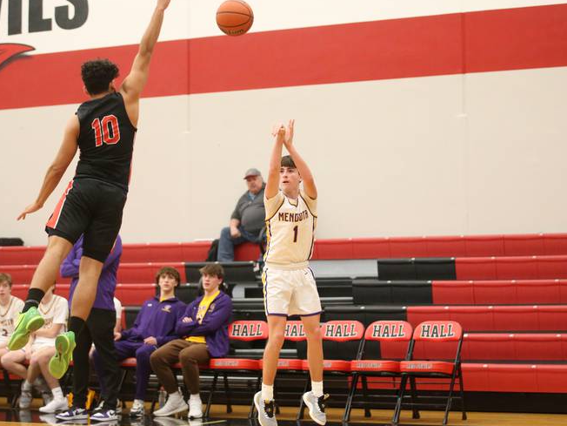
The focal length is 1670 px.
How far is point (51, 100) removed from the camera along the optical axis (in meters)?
23.9

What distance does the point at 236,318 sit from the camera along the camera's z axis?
15975 millimetres

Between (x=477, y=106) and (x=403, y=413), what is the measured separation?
282 inches

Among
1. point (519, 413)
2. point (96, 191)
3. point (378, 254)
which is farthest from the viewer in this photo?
point (378, 254)

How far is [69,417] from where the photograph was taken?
12.6 metres

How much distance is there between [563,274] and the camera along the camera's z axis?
1701 centimetres

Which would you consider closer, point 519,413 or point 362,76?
point 519,413

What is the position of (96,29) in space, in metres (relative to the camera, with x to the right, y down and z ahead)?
(-2.66, -2.60, 23.63)

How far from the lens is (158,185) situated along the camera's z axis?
22945 millimetres

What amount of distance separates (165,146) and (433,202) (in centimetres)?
424

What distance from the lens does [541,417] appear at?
13.2m

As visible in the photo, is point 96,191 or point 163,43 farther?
point 163,43

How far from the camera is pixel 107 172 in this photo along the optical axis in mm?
9402

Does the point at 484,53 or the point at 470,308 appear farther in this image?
the point at 484,53

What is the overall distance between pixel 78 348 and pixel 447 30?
9.28 metres

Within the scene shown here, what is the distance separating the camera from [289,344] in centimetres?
1606

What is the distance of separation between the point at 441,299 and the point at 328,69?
19.6ft

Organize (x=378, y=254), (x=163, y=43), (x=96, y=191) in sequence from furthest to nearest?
(x=163, y=43)
(x=378, y=254)
(x=96, y=191)

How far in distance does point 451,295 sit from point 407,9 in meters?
5.80

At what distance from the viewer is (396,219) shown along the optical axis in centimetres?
2087

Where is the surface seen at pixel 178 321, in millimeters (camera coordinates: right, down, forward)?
(-920, 947, 14645)

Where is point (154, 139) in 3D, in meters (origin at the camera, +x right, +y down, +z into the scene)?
(-1.78, -1.01, 23.01)

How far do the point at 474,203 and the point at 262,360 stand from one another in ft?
22.9
